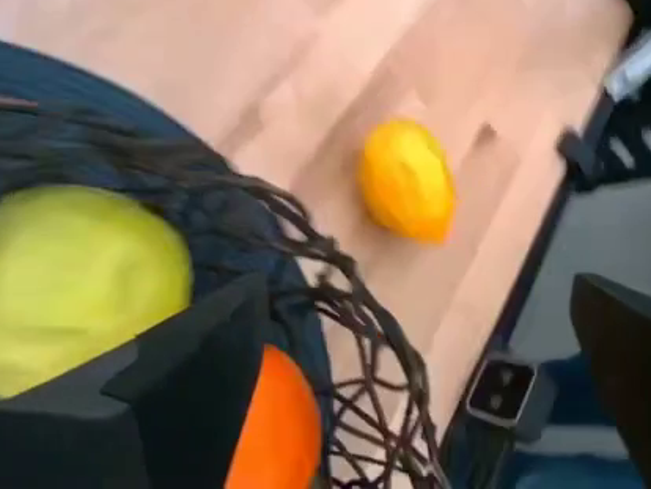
Prompt: right or left: where does the yellow-green fruit at pixel [76, 261] have to go to get to the yellow lemon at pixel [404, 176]?
Response: Right.

Prompt: The yellow lemon is fixed. To meet it, should the yellow-green fruit at pixel [76, 261] go farther from the camera or closer to the camera? Reply with one of those two words.
Response: Farther.

Prompt: In the camera image, is the yellow-green fruit at pixel [76, 261] up or down from the yellow lemon?
Response: Down.

